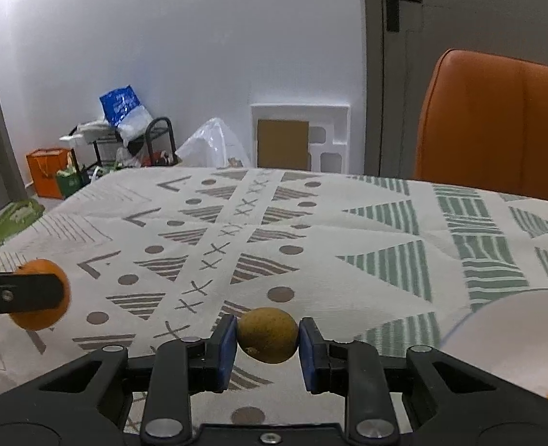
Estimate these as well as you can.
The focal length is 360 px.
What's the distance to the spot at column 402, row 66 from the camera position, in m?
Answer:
approximately 1.365 m
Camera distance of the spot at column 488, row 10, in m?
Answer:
approximately 1.106 m
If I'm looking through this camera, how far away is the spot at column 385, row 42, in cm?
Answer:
approximately 133.6 cm
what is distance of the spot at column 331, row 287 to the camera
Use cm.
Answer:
approximately 24.9 cm
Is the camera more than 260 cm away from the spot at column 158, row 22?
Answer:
no
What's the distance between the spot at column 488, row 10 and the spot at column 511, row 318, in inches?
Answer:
approximately 60.1 in
